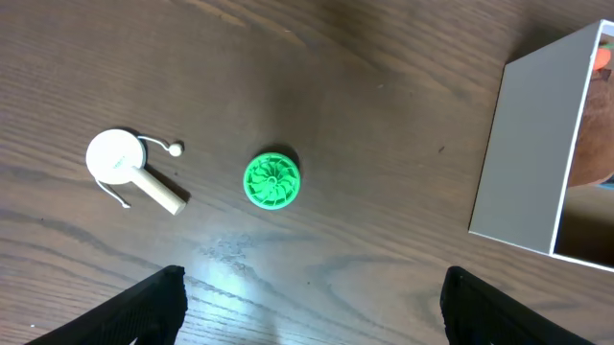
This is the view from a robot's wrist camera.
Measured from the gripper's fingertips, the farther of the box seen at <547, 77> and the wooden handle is the box.
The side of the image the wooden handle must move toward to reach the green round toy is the right.
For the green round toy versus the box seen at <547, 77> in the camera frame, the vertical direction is down.
